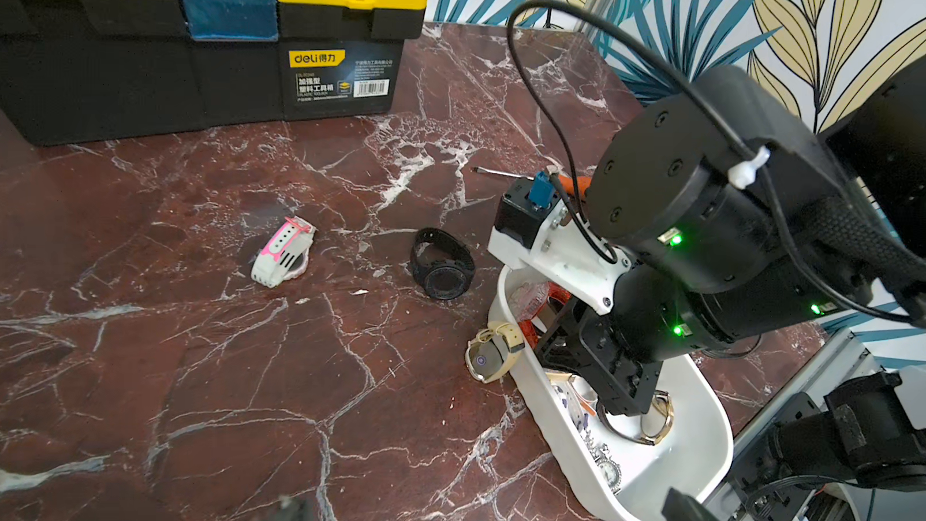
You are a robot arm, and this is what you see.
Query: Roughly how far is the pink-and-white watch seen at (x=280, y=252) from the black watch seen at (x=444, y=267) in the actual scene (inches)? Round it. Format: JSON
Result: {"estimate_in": 5}
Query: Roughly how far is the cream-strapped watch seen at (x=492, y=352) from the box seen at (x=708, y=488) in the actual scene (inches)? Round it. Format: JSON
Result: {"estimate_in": 8}
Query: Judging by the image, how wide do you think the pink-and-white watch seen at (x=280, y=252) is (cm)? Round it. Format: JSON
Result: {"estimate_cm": 4}
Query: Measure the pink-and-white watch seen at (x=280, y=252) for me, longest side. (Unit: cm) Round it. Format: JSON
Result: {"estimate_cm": 6}
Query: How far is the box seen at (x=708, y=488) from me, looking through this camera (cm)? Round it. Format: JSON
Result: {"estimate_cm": 32}
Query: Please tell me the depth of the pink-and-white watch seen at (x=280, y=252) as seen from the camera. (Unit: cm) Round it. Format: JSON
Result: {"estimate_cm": 32}
